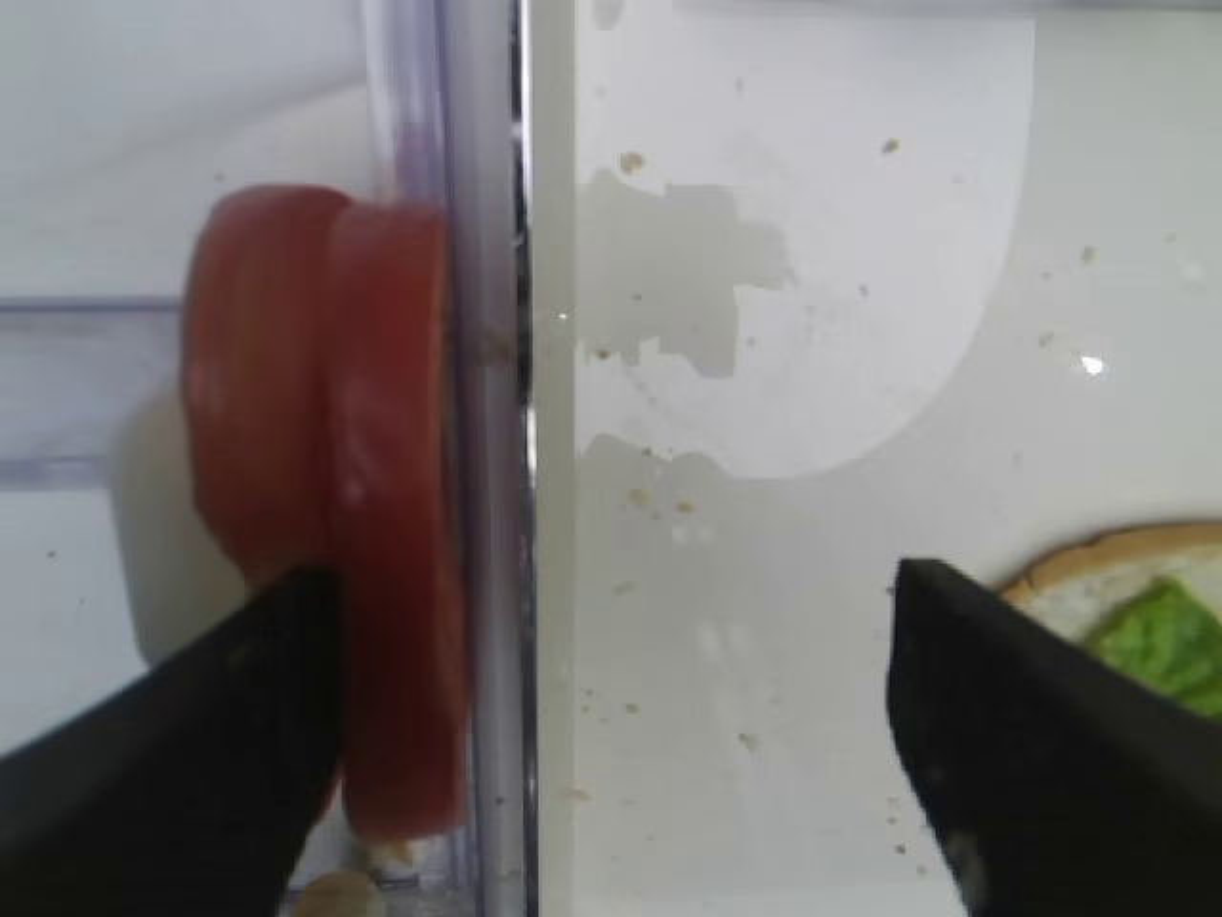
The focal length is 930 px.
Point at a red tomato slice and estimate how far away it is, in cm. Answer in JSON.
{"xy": [384, 319], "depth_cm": 10.6}
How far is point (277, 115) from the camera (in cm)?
15.2
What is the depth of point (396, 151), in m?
0.16
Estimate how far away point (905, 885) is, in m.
0.23
